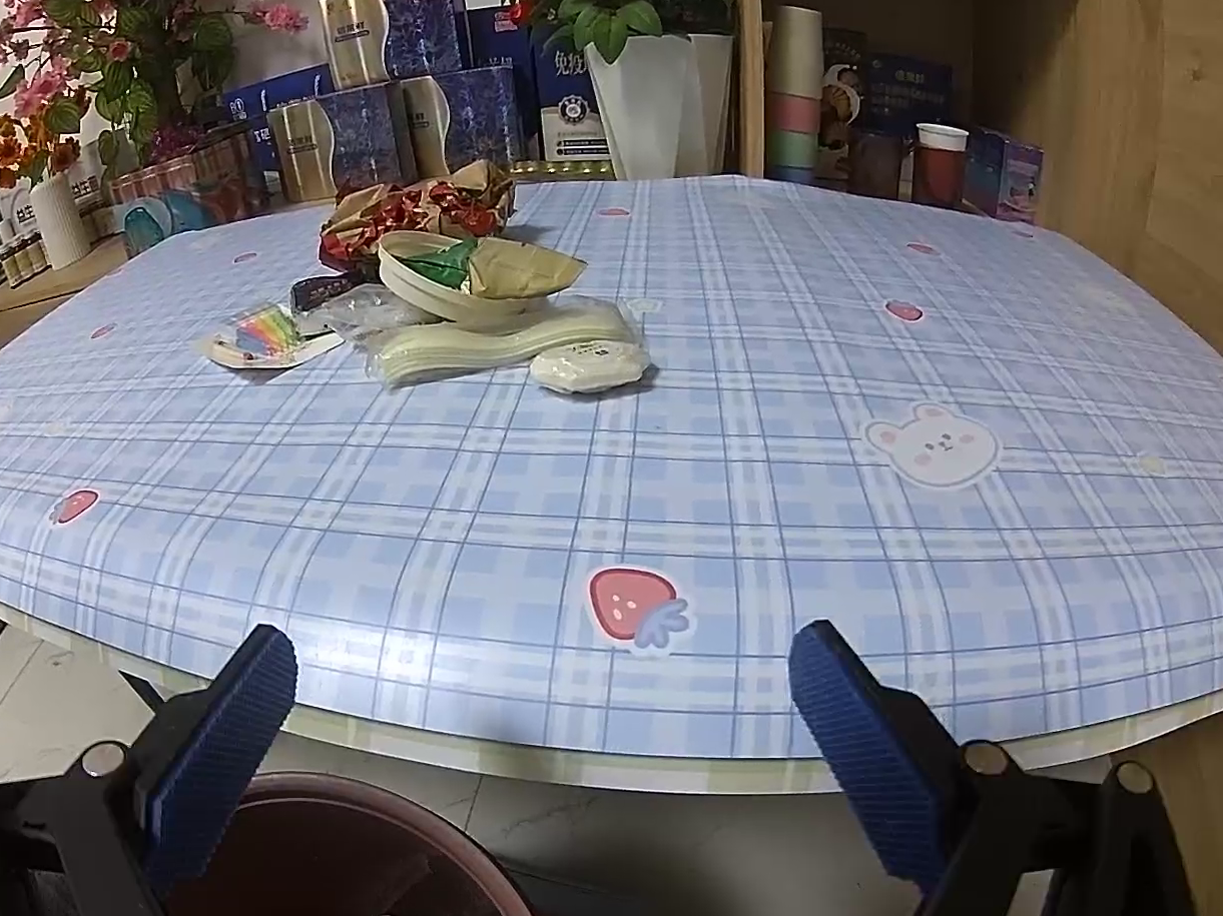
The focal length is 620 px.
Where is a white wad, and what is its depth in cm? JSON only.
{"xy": [590, 366], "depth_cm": 25.3}
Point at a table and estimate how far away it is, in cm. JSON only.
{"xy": [745, 470], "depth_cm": 21.5}
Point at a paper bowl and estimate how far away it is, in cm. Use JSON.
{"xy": [445, 284], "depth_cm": 29.2}
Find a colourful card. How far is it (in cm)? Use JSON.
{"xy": [259, 341], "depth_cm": 33.1}
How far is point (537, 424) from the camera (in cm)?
24.9
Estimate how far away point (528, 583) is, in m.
0.182
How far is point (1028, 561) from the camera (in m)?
0.162
